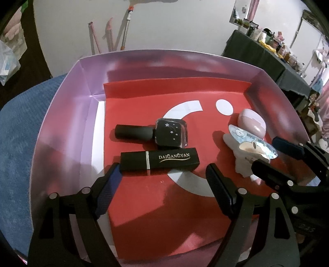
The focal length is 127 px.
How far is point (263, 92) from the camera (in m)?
0.181
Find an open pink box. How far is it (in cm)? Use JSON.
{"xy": [62, 123], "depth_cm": 9.6}
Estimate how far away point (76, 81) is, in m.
0.119
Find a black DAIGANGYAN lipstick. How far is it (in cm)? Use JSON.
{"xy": [159, 159], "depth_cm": 11.5}
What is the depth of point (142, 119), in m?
0.158
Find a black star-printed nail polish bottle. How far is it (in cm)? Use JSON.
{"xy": [152, 134], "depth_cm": 13.0}
